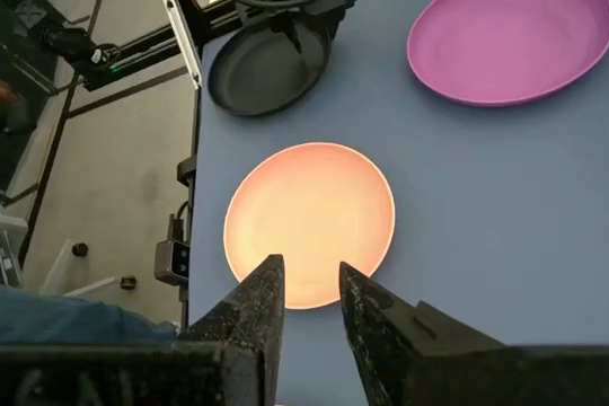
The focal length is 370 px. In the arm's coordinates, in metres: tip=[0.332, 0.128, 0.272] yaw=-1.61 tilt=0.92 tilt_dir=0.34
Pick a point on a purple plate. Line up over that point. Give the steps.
Purple plate: at (499, 51)
Where the gripper would land: (416, 351)
Offset right in the picture ≈ 0.142 m
Offset up in the picture ≈ 0.310 m
Picture right, in the arm's axes = (cos(yaw), sin(yaw)) = (cos(-1.61), sin(-1.61)) = (-0.039, -0.999)
Picture up, in the arm's axes = (-sin(yaw), cos(yaw)) = (0.999, -0.039)
Move = offset right · picture right + offset up · picture up = 0.142 · (-0.039, -0.999) + 0.310 · (0.999, -0.039) = (0.304, -0.154) m
New position = tip + move = (0.332, 0.128) + (0.304, -0.154) = (0.636, -0.026) m
Distance to move = √(0.304² + (-0.154)²) = 0.341 m
Lined up before moving (within 0.02 m)? 0.341 ≥ 0.02, so no
